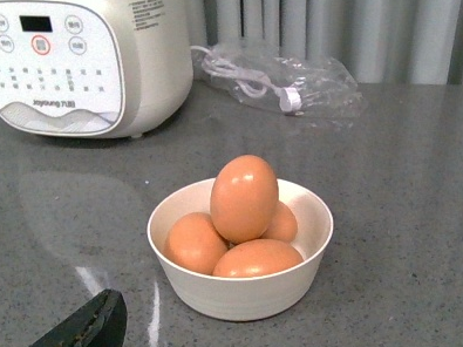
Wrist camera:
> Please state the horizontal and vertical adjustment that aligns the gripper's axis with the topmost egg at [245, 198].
2.2 cm left; 7.2 cm down
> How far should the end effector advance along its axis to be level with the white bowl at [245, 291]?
12.5 cm
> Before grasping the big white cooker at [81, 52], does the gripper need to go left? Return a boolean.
true
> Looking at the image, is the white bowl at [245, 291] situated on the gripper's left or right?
left
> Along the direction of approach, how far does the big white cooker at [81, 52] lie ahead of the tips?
37.4 cm
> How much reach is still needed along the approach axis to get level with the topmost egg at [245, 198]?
16.8 cm
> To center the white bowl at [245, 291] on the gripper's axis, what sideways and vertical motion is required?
2.1 cm left; 10.7 cm down
